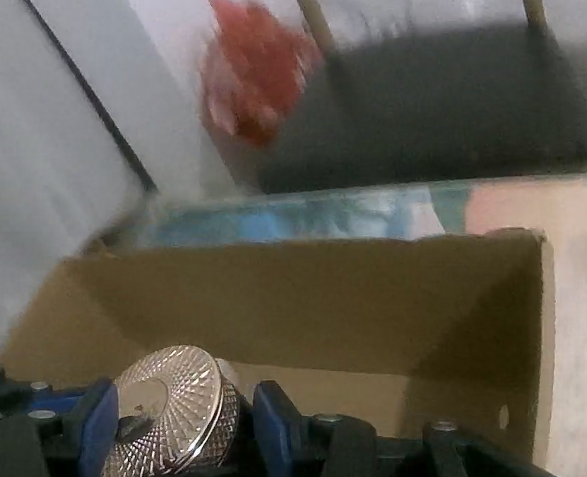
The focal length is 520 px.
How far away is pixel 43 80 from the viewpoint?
115.7 centimetres

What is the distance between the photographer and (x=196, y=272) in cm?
29.2

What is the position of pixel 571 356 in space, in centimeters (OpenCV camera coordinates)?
(16.1, 6.3, 26.5)

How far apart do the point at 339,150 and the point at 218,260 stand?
0.336 meters

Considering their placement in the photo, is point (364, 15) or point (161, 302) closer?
point (161, 302)

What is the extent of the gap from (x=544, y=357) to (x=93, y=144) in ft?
4.325

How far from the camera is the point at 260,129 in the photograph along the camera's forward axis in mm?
1067

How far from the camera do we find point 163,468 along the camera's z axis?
11.3 centimetres

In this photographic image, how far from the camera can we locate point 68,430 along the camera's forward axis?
0.094 m

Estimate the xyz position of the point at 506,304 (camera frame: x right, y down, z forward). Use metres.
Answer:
(0.099, 0.029, 0.227)

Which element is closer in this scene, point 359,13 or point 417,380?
point 417,380

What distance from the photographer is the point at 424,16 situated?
4.574 ft

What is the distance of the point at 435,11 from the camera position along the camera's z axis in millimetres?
1372

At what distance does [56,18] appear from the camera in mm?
1097

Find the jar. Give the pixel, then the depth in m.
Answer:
[169,428], 0.122 m

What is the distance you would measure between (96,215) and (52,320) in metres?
1.073

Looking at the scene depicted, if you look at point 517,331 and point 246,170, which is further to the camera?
point 246,170

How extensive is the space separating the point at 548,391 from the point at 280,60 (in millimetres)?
1031
